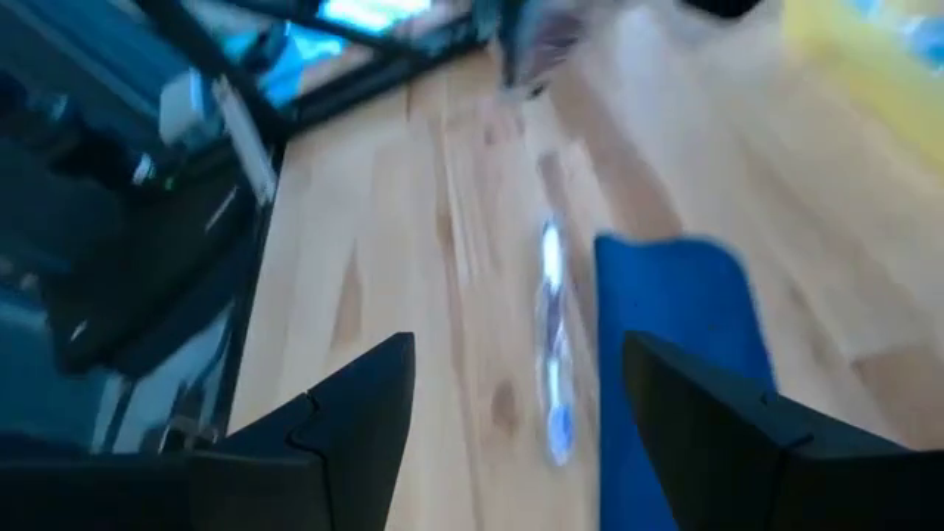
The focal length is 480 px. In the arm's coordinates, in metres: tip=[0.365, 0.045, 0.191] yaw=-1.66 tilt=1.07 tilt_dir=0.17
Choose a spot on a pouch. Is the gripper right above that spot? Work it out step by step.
Pouch: pixel (677, 298)
Going straight down, the gripper lands at: (664, 509)
Error right in the image ≈ 0.036 m
Error up in the image ≈ 0.121 m
Image right, in the arm's axes = (cos(yaw), sin(yaw)) = (cos(-1.66), sin(-1.66)) = (-0.089, -0.996)
Image up, in the arm's axes = (-sin(yaw), cos(yaw)) = (0.996, -0.089)
Move = error right × image right + error up × image up = 0.036 × (-0.089, -0.996) + 0.121 × (0.996, -0.089) = (0.117, -0.047) m
Goal = tip + move = (0.365, 0.045) + (0.117, -0.047) = (0.482, -0.002) m
Distance to move = √(0.117² + (-0.047)²) = 0.126 m
Lined up (within 0.02 m)? 0.126 ≥ 0.02, so no
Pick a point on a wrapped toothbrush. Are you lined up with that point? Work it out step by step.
Wrapped toothbrush: pixel (553, 347)
Going straight down, the gripper lands at: (664, 509)
Error right in the image ≈ -0.051 m
Error up in the image ≈ 0.106 m
Image right, in the arm's axes = (cos(yaw), sin(yaw)) = (cos(-1.66), sin(-1.66)) = (-0.089, -0.996)
Image up, in the arm's axes = (-sin(yaw), cos(yaw)) = (0.996, -0.089)
Move = error right × image right + error up × image up = -0.051 × (-0.089, -0.996) + 0.106 × (0.996, -0.089) = (0.110, 0.041) m
Goal = tip + move = (0.365, 0.045) + (0.110, 0.041) = (0.475, 0.086) m
Distance to move = √(0.110² + 0.041²) = 0.117 m
Lined up (within 0.02 m)? 0.117 ≥ 0.02, so no
